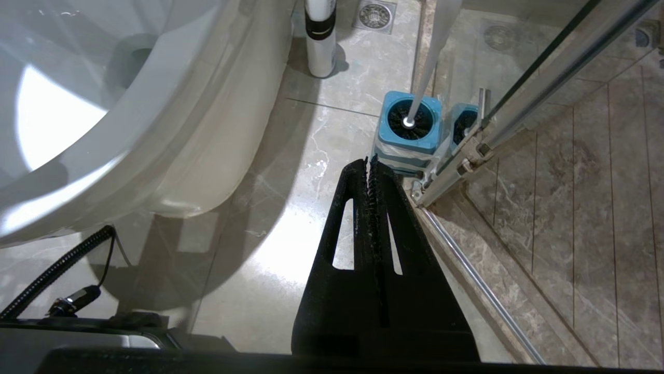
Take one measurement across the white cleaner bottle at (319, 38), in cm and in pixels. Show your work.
Physical size: about 5.2 cm
Edges: (306, 38), (335, 38)
Apparent size = 335 - 306 = 29 px
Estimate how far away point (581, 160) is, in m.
0.640
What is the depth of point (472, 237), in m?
0.571
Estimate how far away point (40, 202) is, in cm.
25.6
